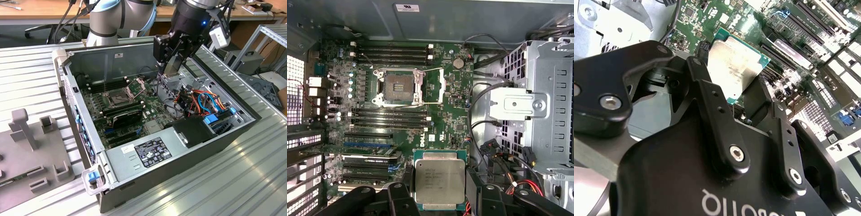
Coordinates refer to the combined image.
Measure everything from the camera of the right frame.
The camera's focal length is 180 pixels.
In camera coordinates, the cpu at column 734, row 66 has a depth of 6.2 in.
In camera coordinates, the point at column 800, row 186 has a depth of 2.9 in.
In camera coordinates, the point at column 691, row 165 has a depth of 2.6 in.
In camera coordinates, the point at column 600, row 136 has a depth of 2.5 in.
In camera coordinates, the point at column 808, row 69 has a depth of 11.3 in.
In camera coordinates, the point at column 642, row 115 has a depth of 12.4 in.
